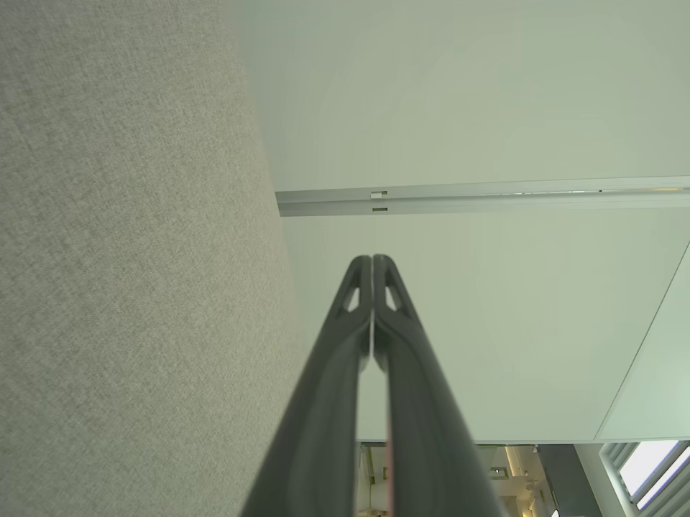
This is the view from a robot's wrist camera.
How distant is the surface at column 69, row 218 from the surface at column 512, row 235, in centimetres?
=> 83.6 centimetres
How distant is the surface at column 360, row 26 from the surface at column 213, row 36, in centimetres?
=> 40.1 centimetres
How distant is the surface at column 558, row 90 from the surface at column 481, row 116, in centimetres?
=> 14.2 centimetres
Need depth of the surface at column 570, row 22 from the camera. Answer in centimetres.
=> 54.3 centimetres
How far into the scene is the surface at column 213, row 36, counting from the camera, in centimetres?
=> 28.2 centimetres
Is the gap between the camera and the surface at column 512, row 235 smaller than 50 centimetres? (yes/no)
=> No
